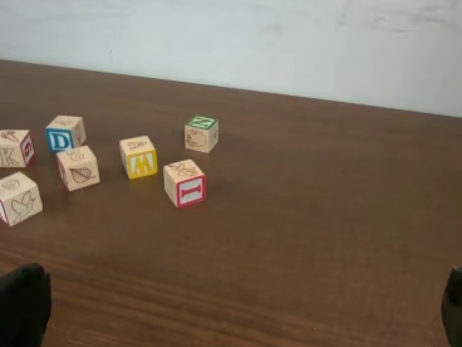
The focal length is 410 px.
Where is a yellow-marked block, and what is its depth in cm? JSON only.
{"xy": [139, 157], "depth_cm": 41.0}
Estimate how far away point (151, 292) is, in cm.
29.9
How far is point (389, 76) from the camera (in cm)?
59.1
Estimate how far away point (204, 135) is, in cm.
45.9
